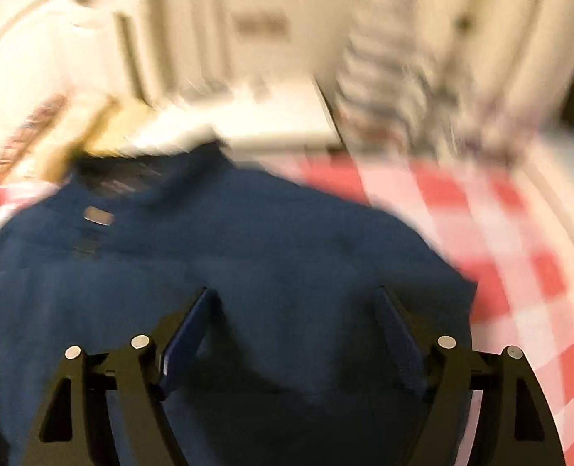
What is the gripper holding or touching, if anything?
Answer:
Apparently dark blue fabric
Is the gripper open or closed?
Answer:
Open
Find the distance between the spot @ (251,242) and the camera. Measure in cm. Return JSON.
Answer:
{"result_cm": 15.5}
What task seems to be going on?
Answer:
Handling or folding a piece of clothing
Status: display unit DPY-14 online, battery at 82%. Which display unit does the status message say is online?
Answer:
The display unit online is DPY-14.
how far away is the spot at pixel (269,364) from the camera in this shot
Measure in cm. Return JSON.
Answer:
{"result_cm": 10.9}
